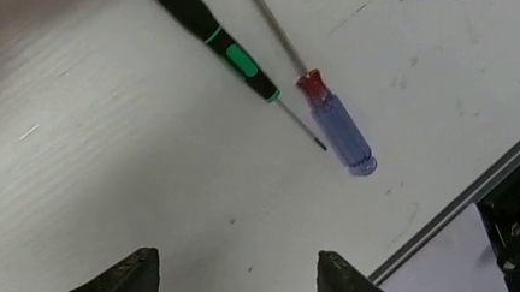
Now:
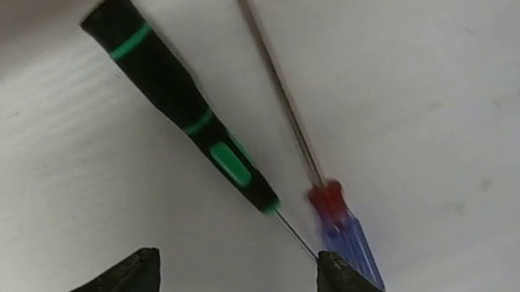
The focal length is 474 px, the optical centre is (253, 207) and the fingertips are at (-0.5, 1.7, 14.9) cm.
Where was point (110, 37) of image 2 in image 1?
out of view
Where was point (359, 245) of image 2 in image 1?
[341, 116]
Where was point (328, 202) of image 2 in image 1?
[313, 86]
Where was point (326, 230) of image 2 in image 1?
[315, 106]
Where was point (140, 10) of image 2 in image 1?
out of view
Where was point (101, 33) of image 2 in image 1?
out of view
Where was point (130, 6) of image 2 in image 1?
out of view
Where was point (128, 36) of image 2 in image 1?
out of view
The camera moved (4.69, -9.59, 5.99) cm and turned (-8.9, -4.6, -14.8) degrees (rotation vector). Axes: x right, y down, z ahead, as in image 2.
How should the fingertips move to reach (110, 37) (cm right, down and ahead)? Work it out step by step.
In image 1: out of view, so can't triangulate
Depth by eye ≈ 14.7 cm
Right of the camera = (x − centre x) × depth ÷ focal length = (110 − 253) × 14.7 ÷ 474 = -4.4 cm
Down from the camera = (y − centre y) × depth ÷ focal length = (37 − 207) × 14.7 ÷ 474 = -5.3 cm
From the fingertips = (right, down, depth) − fingertips = (-4.4, -5.3, 14.7) − (-0.5, 1.7, 14.9) = (-3.9, -7.0, -0.2) cm
Would closing now pinch that exact spot? no
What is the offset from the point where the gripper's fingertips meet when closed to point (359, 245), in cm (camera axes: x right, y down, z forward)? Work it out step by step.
In image 1: (341, 116)
Lens distortion: small
With the camera's turn undone = (341, 116) rotated by (8.9, 4.6, 14.8) degrees = (417, 67)
Disparity in y = 67 − 245 = -178 px
Pixels from centre = 67 − 207 = -140 px
Depth = (focal length × move down − pixels from centre × move ahead) ÷ disparity = (474 × (-9.59) − (-140) × 5.99) ÷ (-178) = (-4545.66 − (-838.6)) ÷ (-178) = -3707.06 ÷ (-178) = 20.8 cm
Right of the camera = (x − centre x) × depth ÷ focal length = (359 − 253) × 20.8 ÷ 474 = 4.7 cm
Down from the camera = (y − centre y) × depth ÷ focal length = (245 − 207) × 20.8 ÷ 474 = 1.7 cm
From the fingertips = (right, down, depth) − fingertips = (4.7, 1.7, 20.8) − (-0.5, 1.7, 14.9) = (5.2, 0.0, 5.9) cm
Would closing now pinch that exact spot? no
